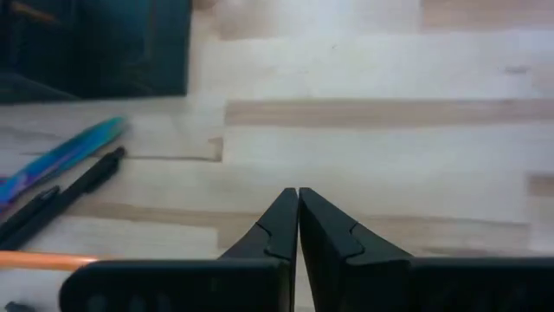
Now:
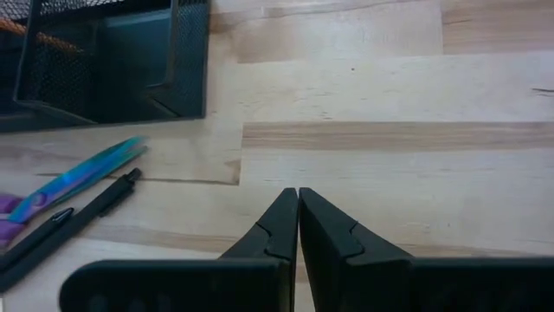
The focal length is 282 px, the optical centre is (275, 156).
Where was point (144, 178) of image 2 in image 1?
[128, 156]
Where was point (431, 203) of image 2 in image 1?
[405, 177]
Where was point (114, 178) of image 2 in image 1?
[99, 156]
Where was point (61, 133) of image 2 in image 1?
[41, 112]
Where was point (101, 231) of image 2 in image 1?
[87, 208]
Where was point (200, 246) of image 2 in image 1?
[185, 221]
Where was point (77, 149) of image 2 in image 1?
[59, 128]
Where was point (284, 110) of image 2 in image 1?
[266, 88]
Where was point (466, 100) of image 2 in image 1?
[441, 78]
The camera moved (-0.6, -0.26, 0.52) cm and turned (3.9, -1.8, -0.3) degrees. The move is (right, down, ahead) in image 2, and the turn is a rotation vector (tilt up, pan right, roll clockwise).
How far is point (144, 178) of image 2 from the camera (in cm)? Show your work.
Match in image 1: (128, 156)
Lens distortion: small
Corrected for the turn = (128, 156) rotated by (-3.9, 1.8, 0.3) degrees = (139, 174)
Shift in x = 139 − 144 = -5 px, too small to triangulate
Depth by eye ≈ 20.2 cm
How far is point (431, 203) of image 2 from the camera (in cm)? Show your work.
Match in image 1: (405, 177)
Lens distortion: small
Corrected for the turn = (405, 177) rotated by (-3.9, 1.8, 0.3) degrees = (417, 198)
Shift in x = 417 − 431 = -14 px
Pixels from centre = 417 − 275 = 142 px
Depth = (focal length × move right − pixels from centre × move ahead) ÷ shift = (282 × (-0.6) − 142 × 0.52) ÷ (-14) = (-169.2 − 73.84) ÷ (-14) = -243.04 ÷ (-14) = 17.4 cm
